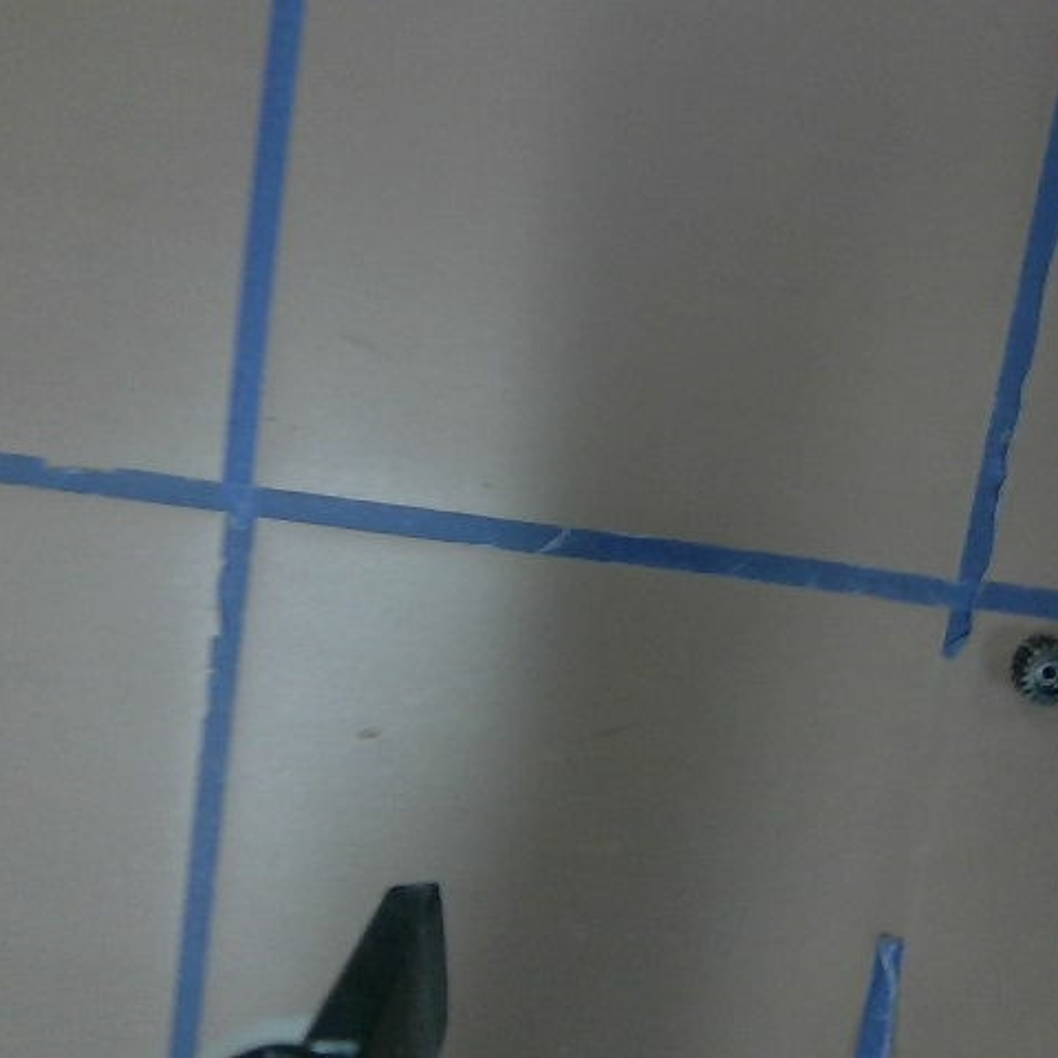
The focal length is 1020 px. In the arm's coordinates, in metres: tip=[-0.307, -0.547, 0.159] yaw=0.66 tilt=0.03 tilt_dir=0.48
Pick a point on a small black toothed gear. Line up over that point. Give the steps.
Small black toothed gear: at (1048, 666)
Going straight down, the gripper lands at: (696, 640)
Gap right in the image: about 0.117 m
Gap up in the image: about -0.011 m
Image right, in the arm's axes = (cos(yaw), sin(yaw)) = (cos(0.66), sin(0.66)) = (0.790, 0.613)
Image up, in the arm's axes = (-sin(yaw), cos(yaw)) = (-0.613, 0.790)
Move = gap right * image right + gap up * image up = 0.117 * (0.790, 0.613) + (-0.011) * (-0.613, 0.790) = (0.099, 0.063) m
New position = tip + move = (-0.307, -0.547) + (0.099, 0.063) = (-0.208, -0.484) m
Length of the move = sqrt(0.099^2 + 0.063^2) = 0.117 m
Lined up to begin with (within 0.02 m)? 0.117 >= 0.02, so no
